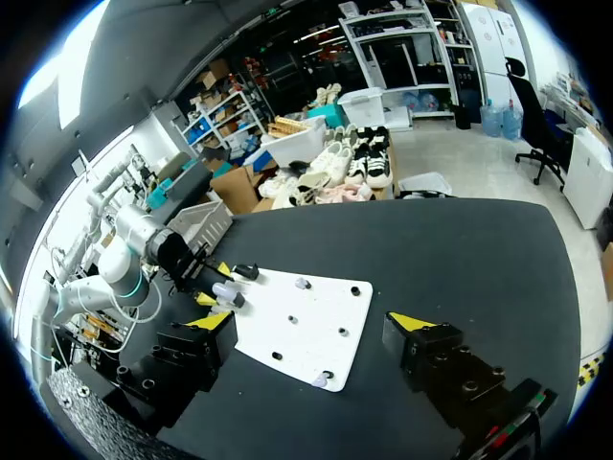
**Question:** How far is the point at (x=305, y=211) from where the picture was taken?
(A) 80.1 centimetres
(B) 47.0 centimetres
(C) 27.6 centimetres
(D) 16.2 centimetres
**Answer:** (B)

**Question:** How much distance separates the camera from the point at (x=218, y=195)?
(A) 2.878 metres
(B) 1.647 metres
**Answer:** (B)

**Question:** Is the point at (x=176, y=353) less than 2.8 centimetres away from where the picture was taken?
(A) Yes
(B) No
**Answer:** (B)

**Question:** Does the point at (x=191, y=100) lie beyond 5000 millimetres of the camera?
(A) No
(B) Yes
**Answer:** (A)

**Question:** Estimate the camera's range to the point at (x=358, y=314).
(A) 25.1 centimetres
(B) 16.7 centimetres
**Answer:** (A)

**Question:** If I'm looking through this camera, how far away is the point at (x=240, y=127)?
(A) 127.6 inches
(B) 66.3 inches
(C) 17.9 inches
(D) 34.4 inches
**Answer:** (A)

